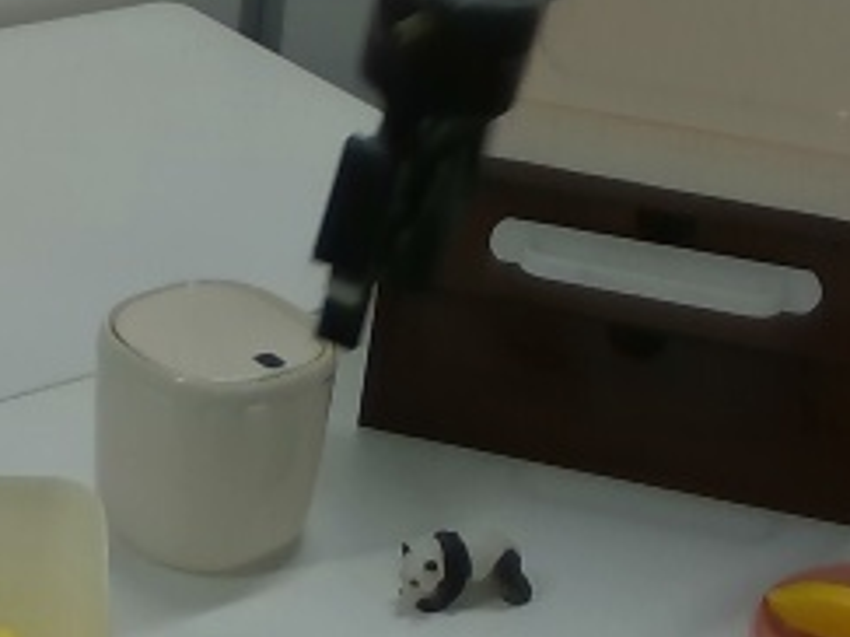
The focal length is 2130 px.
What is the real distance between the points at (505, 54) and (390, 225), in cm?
9.1
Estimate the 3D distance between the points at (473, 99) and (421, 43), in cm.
3.5
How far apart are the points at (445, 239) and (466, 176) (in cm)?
4.4
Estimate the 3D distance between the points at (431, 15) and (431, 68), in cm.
2.5
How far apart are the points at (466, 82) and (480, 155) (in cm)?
11.0
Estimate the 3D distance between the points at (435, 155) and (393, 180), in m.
0.044
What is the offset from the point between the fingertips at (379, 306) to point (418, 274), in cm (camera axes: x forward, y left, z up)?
3.2, -2.2, 1.9
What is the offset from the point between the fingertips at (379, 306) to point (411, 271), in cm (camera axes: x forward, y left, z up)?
3.3, -1.8, 2.1
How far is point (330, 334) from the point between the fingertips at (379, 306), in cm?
5.0
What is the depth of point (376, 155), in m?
0.928
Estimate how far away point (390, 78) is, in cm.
94.5
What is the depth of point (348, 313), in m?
0.978
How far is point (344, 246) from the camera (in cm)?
95.0
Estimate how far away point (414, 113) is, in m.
0.945
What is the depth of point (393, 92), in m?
0.946
